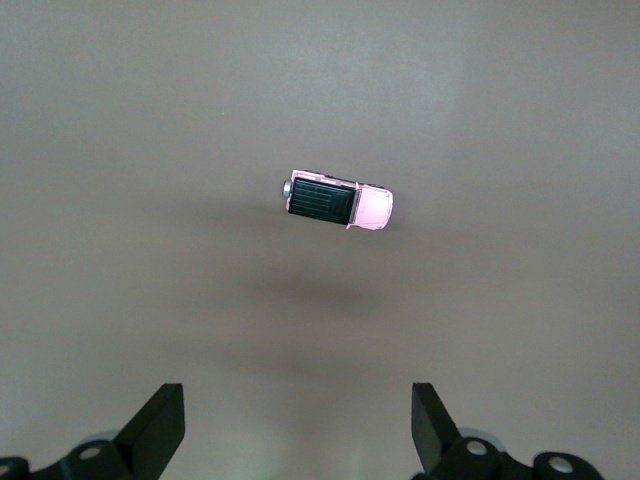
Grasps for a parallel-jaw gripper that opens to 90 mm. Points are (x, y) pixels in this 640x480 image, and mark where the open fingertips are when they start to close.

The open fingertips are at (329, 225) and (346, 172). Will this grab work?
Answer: Yes

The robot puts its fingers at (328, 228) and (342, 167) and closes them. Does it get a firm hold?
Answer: Yes

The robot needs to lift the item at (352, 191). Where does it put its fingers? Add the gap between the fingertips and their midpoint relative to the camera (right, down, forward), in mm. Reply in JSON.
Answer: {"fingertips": [[329, 226], [341, 169]], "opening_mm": 70, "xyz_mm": [15, -55, 464]}

